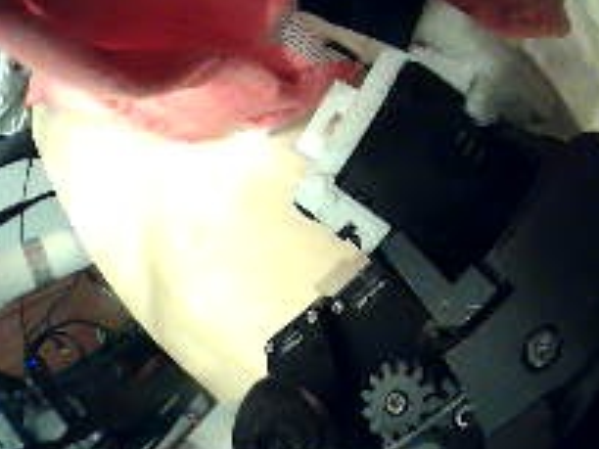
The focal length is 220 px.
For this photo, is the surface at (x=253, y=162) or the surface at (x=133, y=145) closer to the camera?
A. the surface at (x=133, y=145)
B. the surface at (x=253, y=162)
B
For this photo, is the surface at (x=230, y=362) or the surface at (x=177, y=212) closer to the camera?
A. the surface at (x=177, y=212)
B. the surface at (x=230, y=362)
A
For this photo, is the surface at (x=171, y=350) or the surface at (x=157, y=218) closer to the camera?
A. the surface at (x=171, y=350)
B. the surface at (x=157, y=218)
B
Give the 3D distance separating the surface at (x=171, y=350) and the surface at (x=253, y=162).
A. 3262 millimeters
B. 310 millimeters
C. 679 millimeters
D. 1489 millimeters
B
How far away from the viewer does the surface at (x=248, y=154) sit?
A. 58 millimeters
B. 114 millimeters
B
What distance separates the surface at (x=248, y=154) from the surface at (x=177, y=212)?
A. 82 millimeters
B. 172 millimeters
A
